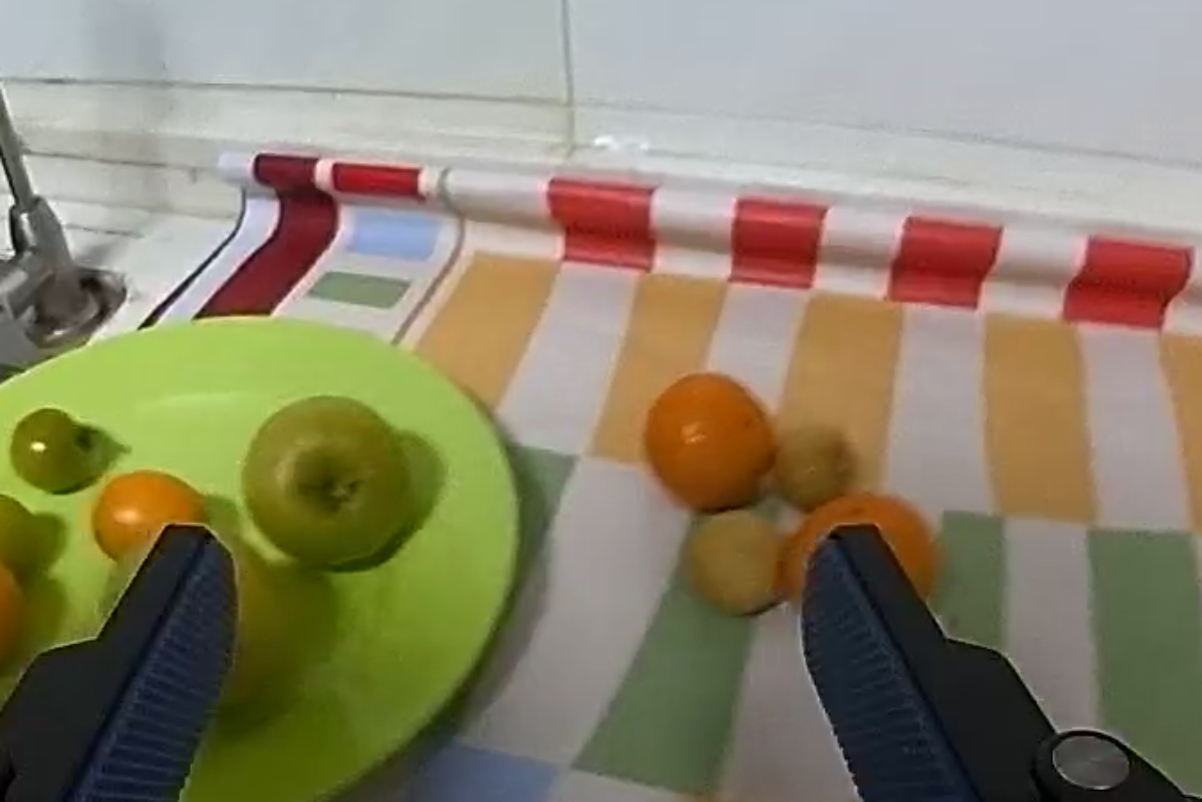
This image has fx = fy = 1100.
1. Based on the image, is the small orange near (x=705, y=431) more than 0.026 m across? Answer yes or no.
yes
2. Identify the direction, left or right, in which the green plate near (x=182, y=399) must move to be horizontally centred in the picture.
right
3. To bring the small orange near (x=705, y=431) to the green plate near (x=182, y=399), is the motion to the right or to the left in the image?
left
